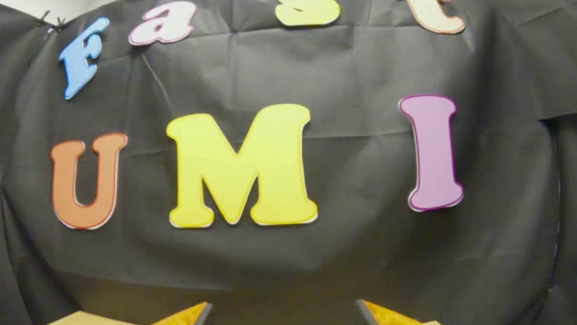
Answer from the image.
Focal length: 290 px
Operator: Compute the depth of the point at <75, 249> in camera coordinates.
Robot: 54 cm
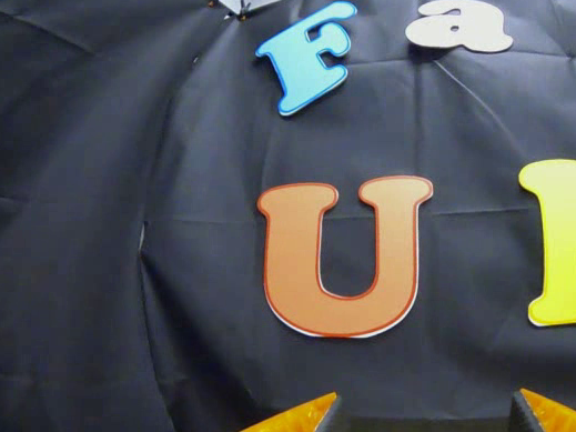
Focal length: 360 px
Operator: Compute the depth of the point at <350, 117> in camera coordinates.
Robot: 70 cm
